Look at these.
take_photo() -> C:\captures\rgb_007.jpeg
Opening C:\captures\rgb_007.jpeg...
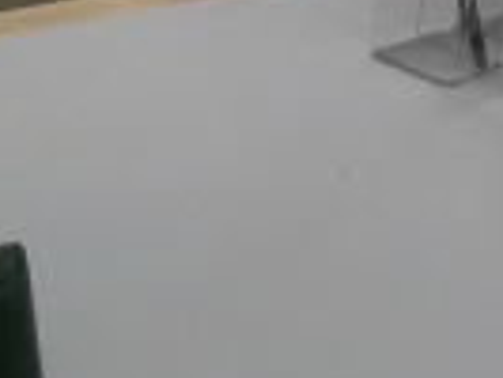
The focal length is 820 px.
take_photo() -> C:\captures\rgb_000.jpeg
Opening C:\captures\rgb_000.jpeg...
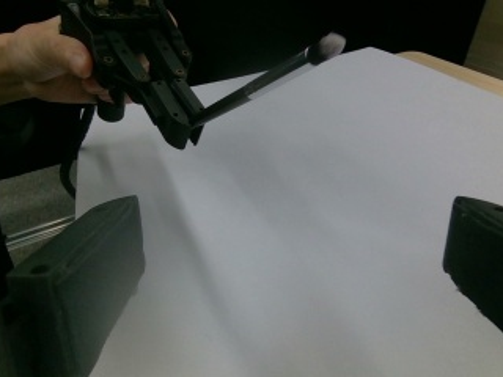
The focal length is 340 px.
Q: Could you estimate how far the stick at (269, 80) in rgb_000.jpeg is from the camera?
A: Approximately 15.0 cm
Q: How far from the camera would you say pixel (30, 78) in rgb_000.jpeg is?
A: Approximately 28.4 cm
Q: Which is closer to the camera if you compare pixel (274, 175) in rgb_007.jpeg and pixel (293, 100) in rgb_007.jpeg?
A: Pixel (274, 175) in rgb_007.jpeg
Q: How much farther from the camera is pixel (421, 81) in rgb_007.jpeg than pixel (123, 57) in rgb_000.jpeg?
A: 20.9 cm
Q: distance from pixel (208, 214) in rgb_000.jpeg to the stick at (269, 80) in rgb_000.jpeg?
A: Approximately 16.7 cm
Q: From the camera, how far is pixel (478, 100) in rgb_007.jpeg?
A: Approximately 40.6 cm
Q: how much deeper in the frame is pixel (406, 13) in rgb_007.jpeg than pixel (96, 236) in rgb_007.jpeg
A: Approximately 12.7 cm
